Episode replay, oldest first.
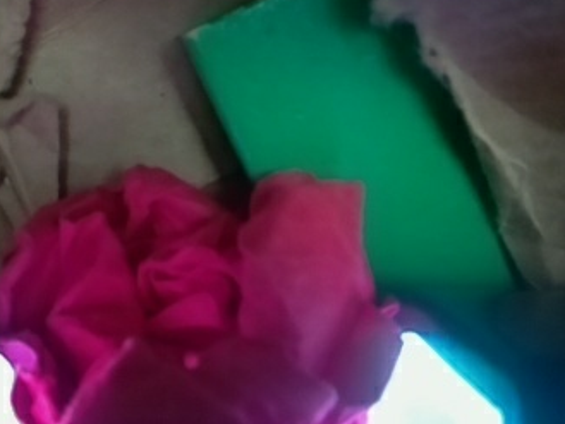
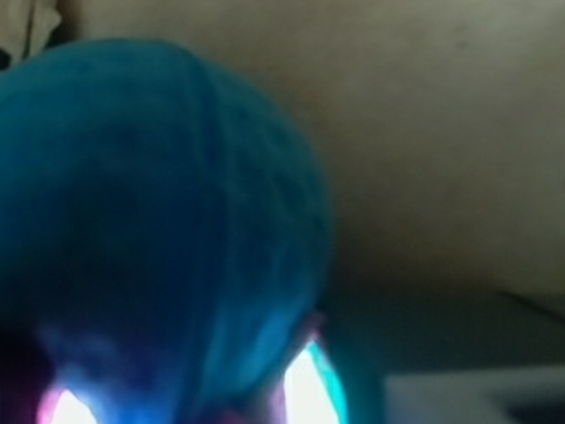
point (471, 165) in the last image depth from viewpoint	6.7 cm
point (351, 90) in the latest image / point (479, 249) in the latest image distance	2.4 cm
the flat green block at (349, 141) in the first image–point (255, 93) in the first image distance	1.4 cm
